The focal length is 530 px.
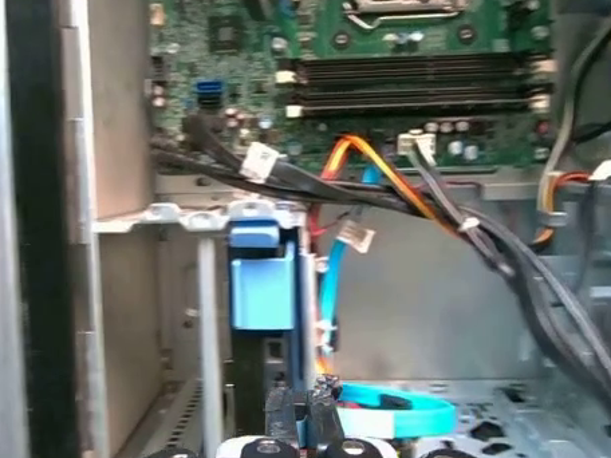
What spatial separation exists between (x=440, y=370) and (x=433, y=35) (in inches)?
8.47

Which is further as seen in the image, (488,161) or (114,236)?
(488,161)

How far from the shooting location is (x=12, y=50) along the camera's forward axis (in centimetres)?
16.9

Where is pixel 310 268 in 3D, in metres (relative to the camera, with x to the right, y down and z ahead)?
(0.002, 0.015, 0.206)

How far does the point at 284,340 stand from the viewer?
202 millimetres

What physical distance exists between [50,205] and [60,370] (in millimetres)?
58

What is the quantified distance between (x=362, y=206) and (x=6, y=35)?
18.8 centimetres

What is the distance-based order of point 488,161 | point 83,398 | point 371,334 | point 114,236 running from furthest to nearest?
1. point 371,334
2. point 488,161
3. point 114,236
4. point 83,398

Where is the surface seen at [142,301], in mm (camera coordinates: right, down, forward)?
(-98, 44, 315)

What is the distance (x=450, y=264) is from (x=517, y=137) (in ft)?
0.30

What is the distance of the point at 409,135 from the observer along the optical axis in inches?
12.07

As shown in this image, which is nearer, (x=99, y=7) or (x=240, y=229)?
(x=240, y=229)

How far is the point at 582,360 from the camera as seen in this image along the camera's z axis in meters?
0.23

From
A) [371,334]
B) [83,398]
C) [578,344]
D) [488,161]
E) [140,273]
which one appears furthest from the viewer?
[371,334]

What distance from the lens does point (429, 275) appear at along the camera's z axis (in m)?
0.36

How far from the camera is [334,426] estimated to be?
13.8cm

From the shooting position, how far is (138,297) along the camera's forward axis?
0.31 metres

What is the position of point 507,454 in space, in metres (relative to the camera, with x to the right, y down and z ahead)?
(0.104, 0.117, 0.288)

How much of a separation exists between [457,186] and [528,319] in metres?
0.11

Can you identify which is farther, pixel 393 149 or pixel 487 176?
pixel 487 176

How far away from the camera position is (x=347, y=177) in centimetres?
32.6

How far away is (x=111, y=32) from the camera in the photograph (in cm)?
25.8

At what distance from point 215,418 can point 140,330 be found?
0.12 metres
